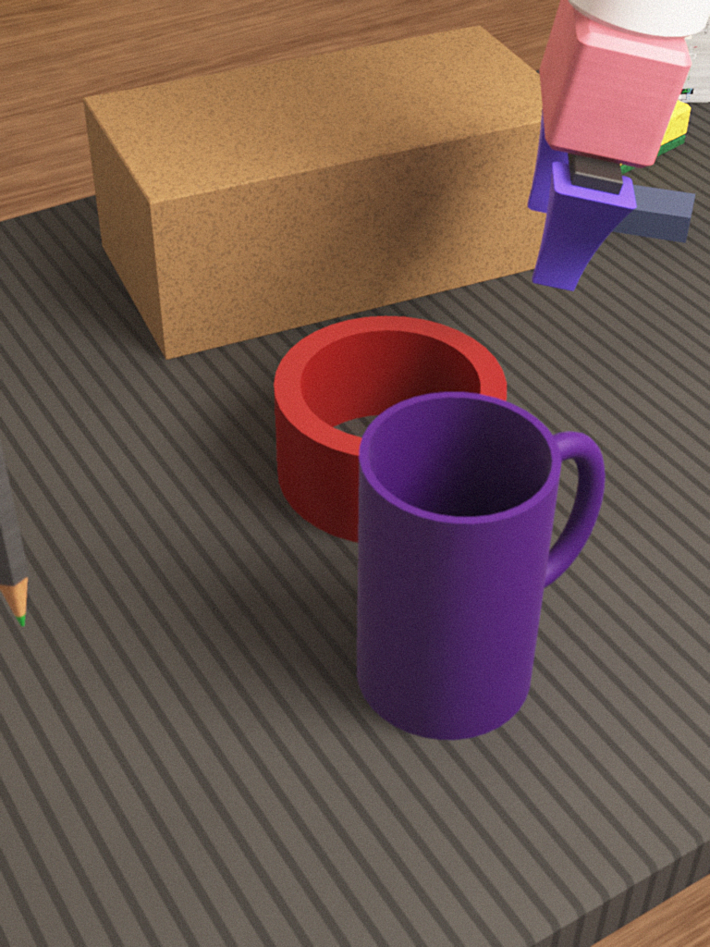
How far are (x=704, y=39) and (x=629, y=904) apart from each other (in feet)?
1.896

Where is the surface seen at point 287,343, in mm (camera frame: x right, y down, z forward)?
(-33, -64, 679)

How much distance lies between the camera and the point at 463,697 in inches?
18.97

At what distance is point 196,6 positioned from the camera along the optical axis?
9.300ft

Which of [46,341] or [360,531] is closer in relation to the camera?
[360,531]

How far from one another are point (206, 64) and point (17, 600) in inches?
94.76

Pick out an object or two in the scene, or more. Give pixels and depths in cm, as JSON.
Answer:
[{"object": "mug", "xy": [460, 571], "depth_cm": 44.0}]

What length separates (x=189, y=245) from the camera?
2.072 feet

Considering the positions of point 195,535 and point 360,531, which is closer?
point 360,531

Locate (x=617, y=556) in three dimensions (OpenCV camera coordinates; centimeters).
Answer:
(10.9, 3.4, 56.9)

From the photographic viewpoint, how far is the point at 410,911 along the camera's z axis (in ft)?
1.462

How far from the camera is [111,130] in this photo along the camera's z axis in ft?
2.163

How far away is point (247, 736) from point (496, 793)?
0.092 m

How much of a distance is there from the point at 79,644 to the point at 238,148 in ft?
0.831

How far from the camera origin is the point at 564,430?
0.630 m

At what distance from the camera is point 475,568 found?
0.439 metres

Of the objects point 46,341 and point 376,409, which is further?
point 46,341

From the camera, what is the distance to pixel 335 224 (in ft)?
2.159
